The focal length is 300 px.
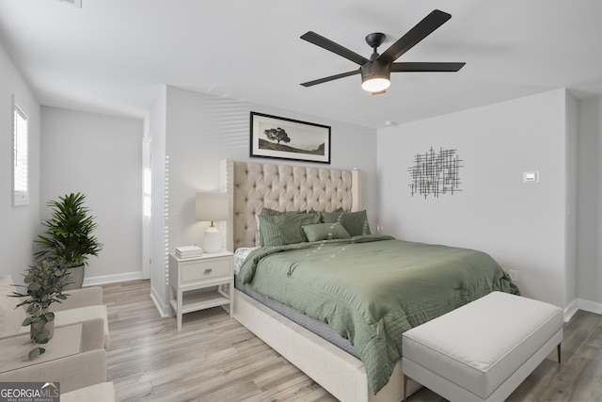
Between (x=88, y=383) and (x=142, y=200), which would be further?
(x=142, y=200)

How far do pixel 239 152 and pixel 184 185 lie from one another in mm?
753

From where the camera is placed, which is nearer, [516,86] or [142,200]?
[516,86]

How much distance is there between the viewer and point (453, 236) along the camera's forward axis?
161 inches

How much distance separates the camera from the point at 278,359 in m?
2.36

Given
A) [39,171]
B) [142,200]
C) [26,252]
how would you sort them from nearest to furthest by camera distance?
[26,252], [39,171], [142,200]

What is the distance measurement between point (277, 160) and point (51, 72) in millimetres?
2433

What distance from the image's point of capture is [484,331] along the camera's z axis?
180 centimetres

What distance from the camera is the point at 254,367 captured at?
2250mm

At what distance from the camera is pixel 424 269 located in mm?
2252

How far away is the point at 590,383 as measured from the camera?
2076mm

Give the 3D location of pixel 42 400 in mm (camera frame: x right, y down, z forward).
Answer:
(-954, 737, 1121)

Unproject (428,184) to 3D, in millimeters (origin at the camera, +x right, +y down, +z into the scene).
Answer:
(1836, -244, 4371)

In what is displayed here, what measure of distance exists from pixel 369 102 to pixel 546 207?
2258 millimetres

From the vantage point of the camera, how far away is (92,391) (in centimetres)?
117

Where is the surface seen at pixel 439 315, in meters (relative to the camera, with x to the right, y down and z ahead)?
(0.95, 0.79, 2.08)

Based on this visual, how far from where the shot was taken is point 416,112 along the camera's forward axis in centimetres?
407

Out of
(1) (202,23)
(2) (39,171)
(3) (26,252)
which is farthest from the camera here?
(2) (39,171)

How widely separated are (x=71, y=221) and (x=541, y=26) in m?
4.79

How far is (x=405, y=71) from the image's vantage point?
213 centimetres

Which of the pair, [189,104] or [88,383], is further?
[189,104]

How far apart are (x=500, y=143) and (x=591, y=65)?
3.75ft

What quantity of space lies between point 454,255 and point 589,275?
79.9 inches
